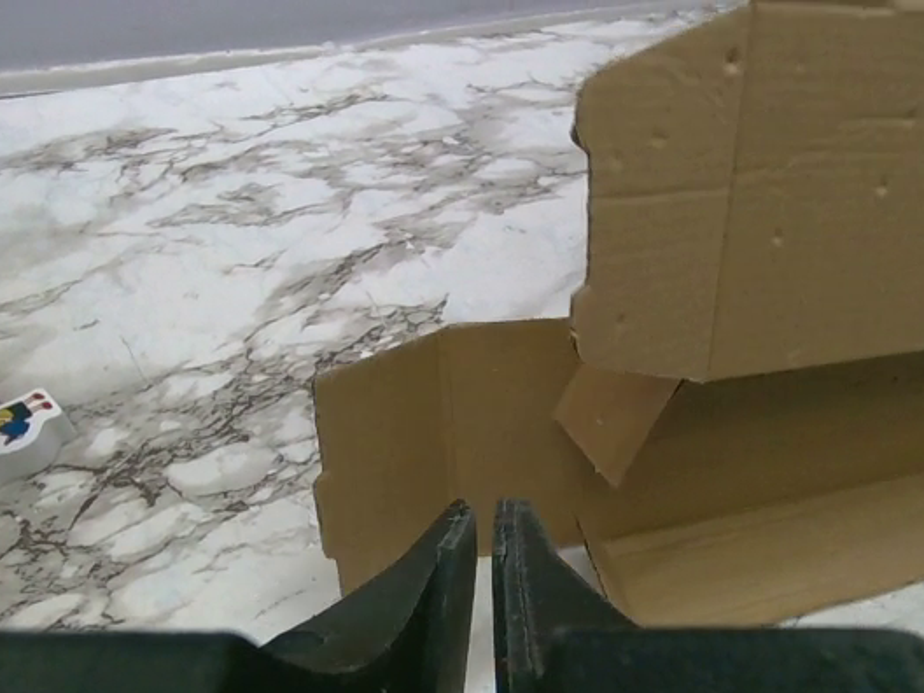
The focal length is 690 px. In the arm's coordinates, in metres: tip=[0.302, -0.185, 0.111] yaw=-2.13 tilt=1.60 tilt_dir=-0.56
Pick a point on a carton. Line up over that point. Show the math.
Carton: at (783, 424)
Spot straight below the gripper: (465, 689)
Error right in the picture ≈ 0.113 m
Error up in the picture ≈ 0.084 m
Picture right, in the arm's axes = (cos(yaw), sin(yaw)) = (cos(-2.13), sin(-2.13)) = (-0.531, -0.848)
Picture up, in the arm's axes = (-sin(yaw), cos(yaw)) = (0.848, -0.531)
Move = error right × picture right + error up × picture up = 0.113 × (-0.531, -0.848) + 0.084 × (0.848, -0.531) = (0.011, -0.140) m
New position = tip + move = (0.302, -0.185) + (0.011, -0.140) = (0.313, -0.325) m
Distance to move = √(0.011² + (-0.140)²) = 0.140 m
Already lined up (within 0.02 m)? 0.140 ≥ 0.02, so no
